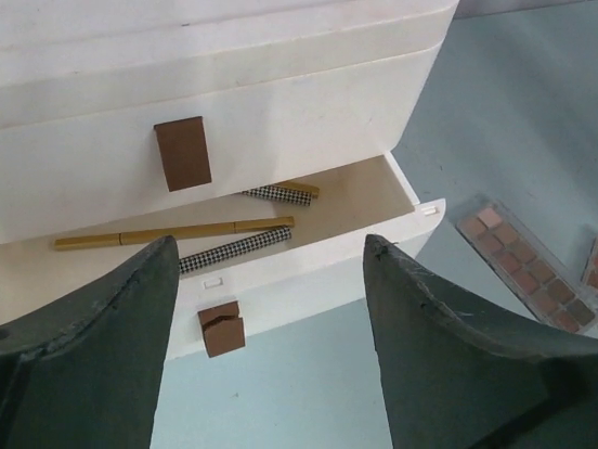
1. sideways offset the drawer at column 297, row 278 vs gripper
Right 13 millimeters
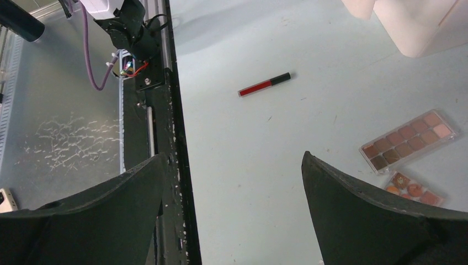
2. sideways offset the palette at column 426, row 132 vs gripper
Right 298 millimeters
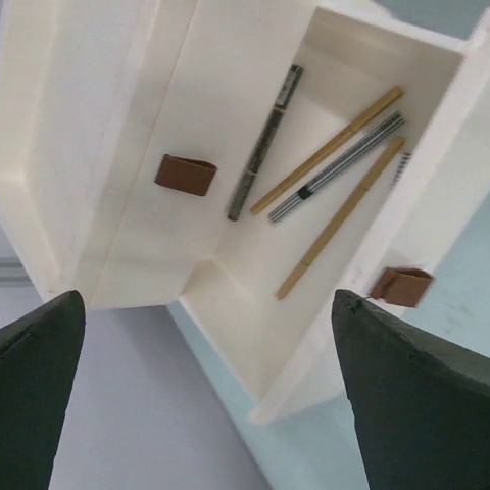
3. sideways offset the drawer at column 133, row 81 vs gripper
Left 39 millimeters
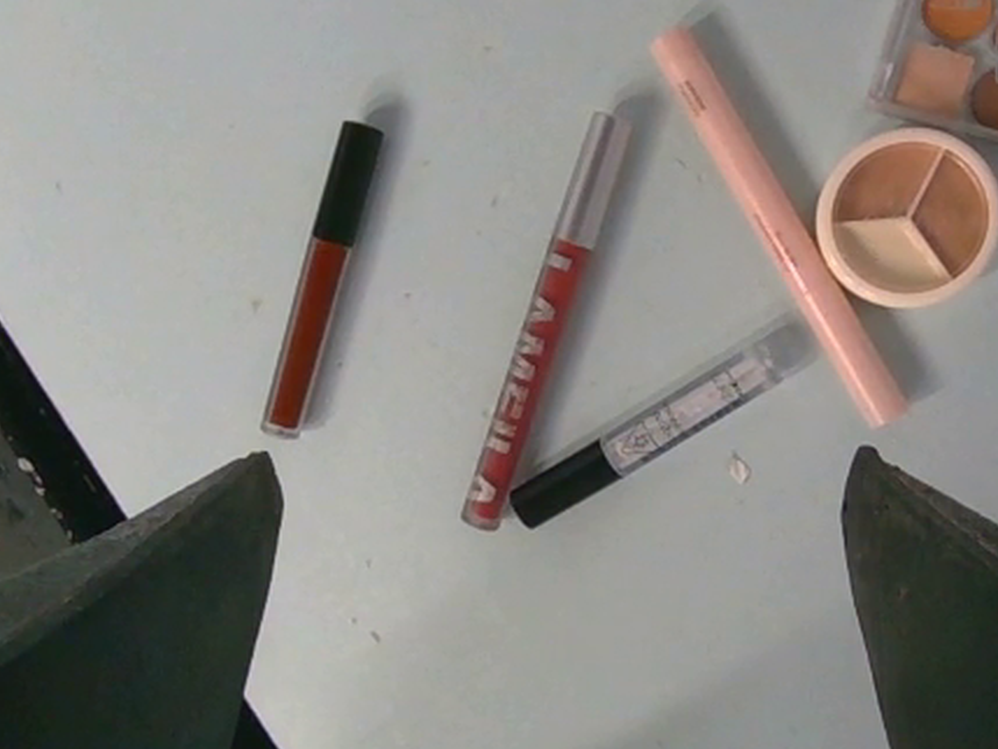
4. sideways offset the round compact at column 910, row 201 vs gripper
Right 97 millimeters
